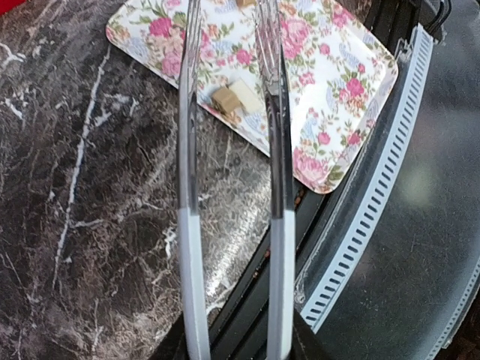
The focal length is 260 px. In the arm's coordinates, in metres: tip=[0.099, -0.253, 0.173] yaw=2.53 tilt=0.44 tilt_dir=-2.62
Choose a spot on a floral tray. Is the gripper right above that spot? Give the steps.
Floral tray: at (342, 73)
Going straight down, the gripper lands at: (206, 232)
Gap right in the image ≈ 0.156 m
Gap up in the image ≈ 0.172 m
Image right, in the arm's axes = (cos(yaw), sin(yaw)) = (cos(2.53), sin(2.53)) = (-0.819, 0.574)
Image up, in the arm's axes = (-sin(yaw), cos(yaw)) = (-0.574, -0.819)
Move = gap right · image right + gap up · image up = 0.156 · (-0.819, 0.574) + 0.172 · (-0.574, -0.819) = (-0.226, -0.051) m
New position = tip + move = (0.099, -0.253) + (-0.226, -0.051) = (-0.127, -0.304) m
Length of the move = √((-0.226)² + (-0.051)²) = 0.232 m
Lined up (within 0.02 m)? 0.232 ≥ 0.02, so no
